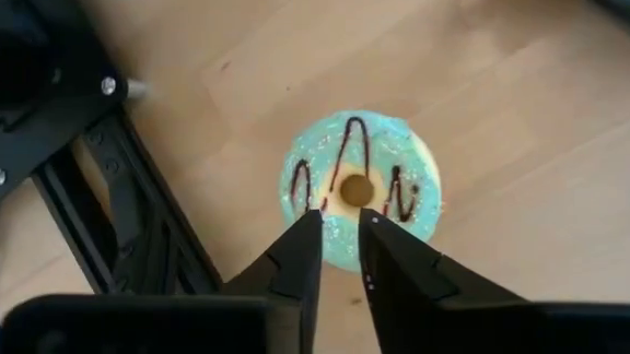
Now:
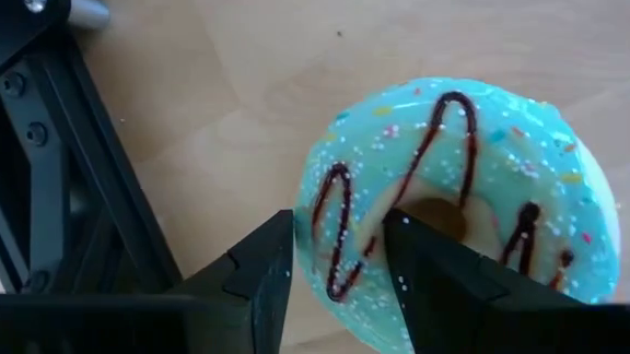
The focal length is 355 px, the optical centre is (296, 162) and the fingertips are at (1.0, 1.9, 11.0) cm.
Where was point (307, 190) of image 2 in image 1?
[286, 178]
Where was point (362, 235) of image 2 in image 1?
[319, 197]
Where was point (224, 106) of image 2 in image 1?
[223, 137]
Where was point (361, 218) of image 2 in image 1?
[317, 187]
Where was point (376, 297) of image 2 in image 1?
[331, 232]
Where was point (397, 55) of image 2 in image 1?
[322, 98]
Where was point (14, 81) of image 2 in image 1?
[96, 136]
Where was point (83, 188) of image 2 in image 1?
[142, 198]
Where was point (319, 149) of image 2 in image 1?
[290, 154]
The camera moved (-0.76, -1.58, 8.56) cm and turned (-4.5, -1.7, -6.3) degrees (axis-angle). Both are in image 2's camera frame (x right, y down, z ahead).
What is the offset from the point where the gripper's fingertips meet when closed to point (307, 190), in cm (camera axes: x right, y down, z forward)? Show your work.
Match in image 1: (286, 178)
Lens distortion: small
Corrected for the turn = (286, 178) rotated by (4.5, 1.7, 6.3) degrees = (296, 150)
Shift in y = 150 − 190 = -40 px
Pixels from centre = 150 − 162 = -12 px
Depth = (focal length × move down − pixels from centre × move ahead) ÷ shift = (355 × (-1.58) − (-12) × 8.56) ÷ (-40) = (-560.9 − (-102.72)) ÷ (-40) = -458.18 ÷ (-40) = 11.5 cm
Right of the camera = (x − centre x) × depth ÷ focal length = (307 − 296) × 11.5 ÷ 355 = 0.4 cm
Down from the camera = (y − centre y) × depth ÷ focal length = (190 − 162) × 11.5 ÷ 355 = 0.9 cm
Offset = (right, down, depth) − fingertips = (0.4, 0.9, 11.5) − (1.0, 1.9, 11.0) = (-0.6, -1.0, 0.5) cm
Between the fingers? maybe
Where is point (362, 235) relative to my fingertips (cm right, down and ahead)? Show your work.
Match in image 1: (319, 197)
Lens distortion: small
Corrected for the turn = (319, 197) rotated by (4.5, 1.7, 6.3) degrees = (327, 172)
Shift in y = 172 − 235 = -63 px
Pixels from centre = 172 − 162 = 10 px
Depth = (focal length × move down − pixels from centre × move ahead) ÷ shift = (355 × (-1.58) − 10 × 8.56) ÷ (-63) = (-560.9 − 85.6) ÷ (-63) = -646.5 ÷ (-63) = 10.3 cm
Right of the camera = (x − centre x) × depth ÷ focal length = (362 − 296) × 10.3 ÷ 355 = 1.9 cm
Down from the camera = (y − centre y) × depth ÷ focal length = (235 − 162) × 10.3 ÷ 355 = 2.1 cm
Offset = (right, down, depth) − fingertips = (1.9, 2.1, 10.3) − (1.0, 1.9, 11.0) = (0.9, 0.2, -0.7) cm
Between the fingers? yes
